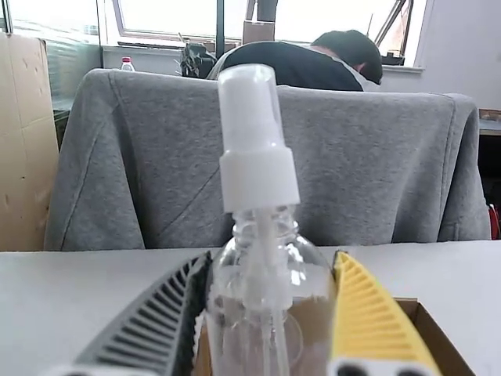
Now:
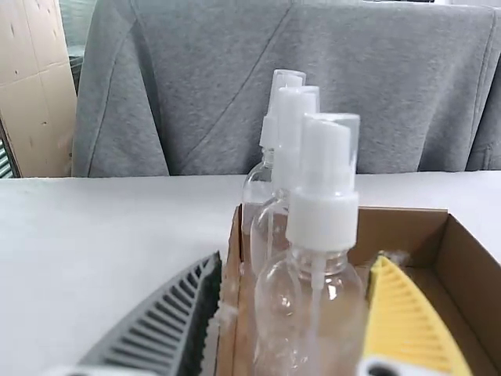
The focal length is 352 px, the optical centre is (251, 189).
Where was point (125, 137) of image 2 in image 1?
[102, 213]
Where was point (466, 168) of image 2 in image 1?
[437, 239]
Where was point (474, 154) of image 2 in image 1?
[445, 227]
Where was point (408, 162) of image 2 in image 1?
[381, 236]
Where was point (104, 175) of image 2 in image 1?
[78, 248]
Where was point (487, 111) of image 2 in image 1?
[454, 187]
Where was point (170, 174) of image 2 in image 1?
[146, 247]
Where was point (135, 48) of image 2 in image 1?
[115, 130]
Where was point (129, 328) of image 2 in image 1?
on the gripper
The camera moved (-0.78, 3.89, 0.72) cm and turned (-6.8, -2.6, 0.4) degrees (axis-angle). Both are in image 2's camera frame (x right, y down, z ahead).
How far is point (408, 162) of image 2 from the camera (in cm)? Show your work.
Same point in image 1: (381, 236)
Lens distortion: small
Without the rotation = (381, 236) rotated by (6.8, 2.6, -0.4) degrees = (398, 193)
Shift in y = 193 - 162 = 31 px
Pixels from centre = 193 - 189 = 4 px
Depth = (focal length × move down - pixels from centre × move ahead) / shift = (352 × 3.89 - 4 × 0.72) / 31 = (1369.28 - 2.88) / 31 = 1366.4 / 31 = 44.1 cm
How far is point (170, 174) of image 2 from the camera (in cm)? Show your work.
Same point in image 1: (146, 247)
Lens distortion: small
Without the rotation = (146, 247) rotated by (6.8, 2.6, -0.4) degrees = (165, 205)
Shift in y = 205 - 174 = 31 px
Pixels from centre = 205 - 189 = 16 px
Depth = (focal length × move down - pixels from centre × move ahead) / shift = (352 × 3.89 - 16 × 0.72) / 31 = (1369.28 - 11.52) / 31 = 1357.76 / 31 = 43.8 cm
